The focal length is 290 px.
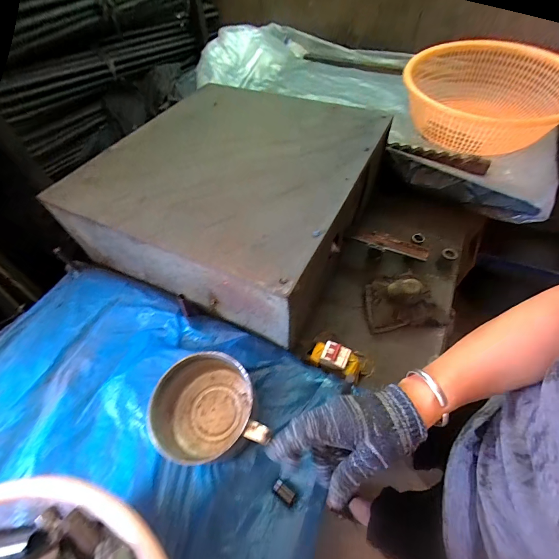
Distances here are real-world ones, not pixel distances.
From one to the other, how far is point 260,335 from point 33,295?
88.2 cm

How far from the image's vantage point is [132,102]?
3.205 ft

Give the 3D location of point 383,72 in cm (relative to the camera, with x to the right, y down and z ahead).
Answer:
(37.1, -73.6, 103.8)

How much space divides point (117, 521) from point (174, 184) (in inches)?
19.81

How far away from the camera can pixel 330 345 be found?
519 mm

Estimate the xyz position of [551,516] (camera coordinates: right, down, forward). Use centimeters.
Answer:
(18.3, 15.9, 19.7)

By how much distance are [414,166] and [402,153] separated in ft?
0.16

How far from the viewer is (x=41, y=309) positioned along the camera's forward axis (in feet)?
1.92

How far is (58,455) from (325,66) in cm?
128.0

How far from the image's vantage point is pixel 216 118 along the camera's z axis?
700mm

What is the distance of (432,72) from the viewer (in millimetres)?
866

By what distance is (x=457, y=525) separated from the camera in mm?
333

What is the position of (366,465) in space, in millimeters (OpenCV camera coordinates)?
(82, 176, 276)

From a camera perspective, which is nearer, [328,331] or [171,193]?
[171,193]

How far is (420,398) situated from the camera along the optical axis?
0.30 m

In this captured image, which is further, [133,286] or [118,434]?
[133,286]

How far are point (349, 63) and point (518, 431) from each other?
1.20 metres

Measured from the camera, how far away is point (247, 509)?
0.40 metres

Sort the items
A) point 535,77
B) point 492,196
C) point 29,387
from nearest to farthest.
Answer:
1. point 29,387
2. point 492,196
3. point 535,77

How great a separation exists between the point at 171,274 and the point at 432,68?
0.94m

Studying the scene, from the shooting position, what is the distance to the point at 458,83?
88.3cm

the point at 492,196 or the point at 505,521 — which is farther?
the point at 492,196

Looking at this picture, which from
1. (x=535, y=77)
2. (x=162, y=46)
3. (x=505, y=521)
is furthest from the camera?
(x=162, y=46)
